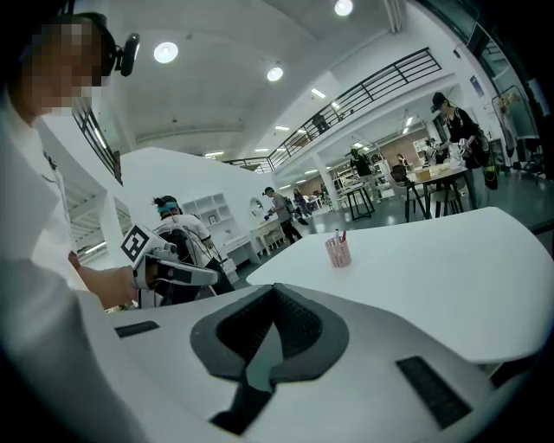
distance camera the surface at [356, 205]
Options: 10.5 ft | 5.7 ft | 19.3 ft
10.5 ft
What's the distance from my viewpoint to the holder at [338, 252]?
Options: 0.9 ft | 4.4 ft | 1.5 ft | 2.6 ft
1.5 ft
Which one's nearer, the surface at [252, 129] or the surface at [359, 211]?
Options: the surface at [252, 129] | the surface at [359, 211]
the surface at [359, 211]
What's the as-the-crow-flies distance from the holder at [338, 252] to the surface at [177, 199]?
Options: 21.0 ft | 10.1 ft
10.1 ft
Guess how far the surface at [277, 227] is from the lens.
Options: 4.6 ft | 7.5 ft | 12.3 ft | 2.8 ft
12.3 ft
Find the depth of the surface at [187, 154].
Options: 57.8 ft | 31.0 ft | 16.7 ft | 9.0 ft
9.0 ft
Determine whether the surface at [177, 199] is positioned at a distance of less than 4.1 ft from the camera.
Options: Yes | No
No
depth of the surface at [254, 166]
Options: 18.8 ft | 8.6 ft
18.8 ft
